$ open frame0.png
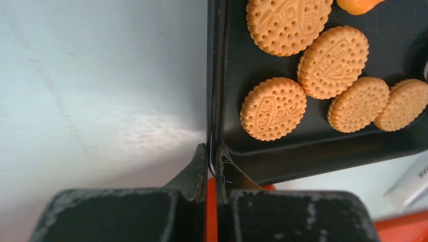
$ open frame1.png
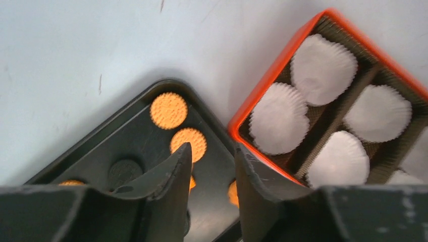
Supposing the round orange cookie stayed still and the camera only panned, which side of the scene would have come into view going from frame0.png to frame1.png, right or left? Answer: right
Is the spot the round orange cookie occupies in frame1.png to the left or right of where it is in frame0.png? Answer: left
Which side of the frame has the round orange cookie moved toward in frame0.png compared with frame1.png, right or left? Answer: right
